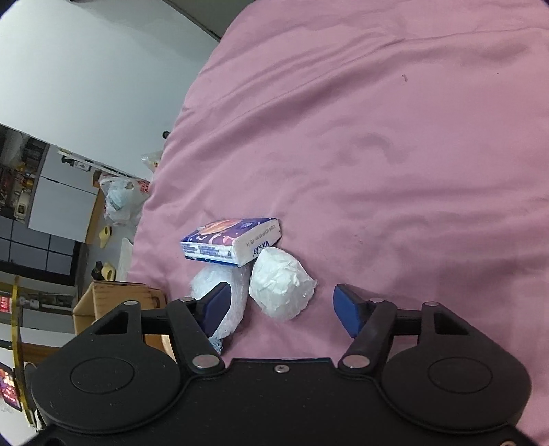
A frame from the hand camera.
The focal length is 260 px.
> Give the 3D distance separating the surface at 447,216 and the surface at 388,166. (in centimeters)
5.1 centimeters
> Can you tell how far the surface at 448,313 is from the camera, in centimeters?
7.5 centimeters
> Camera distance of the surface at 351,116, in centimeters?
17.7 centimeters
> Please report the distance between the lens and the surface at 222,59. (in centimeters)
31.2 centimeters
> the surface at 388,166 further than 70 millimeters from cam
yes
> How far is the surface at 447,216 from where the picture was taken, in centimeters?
12.2 centimeters
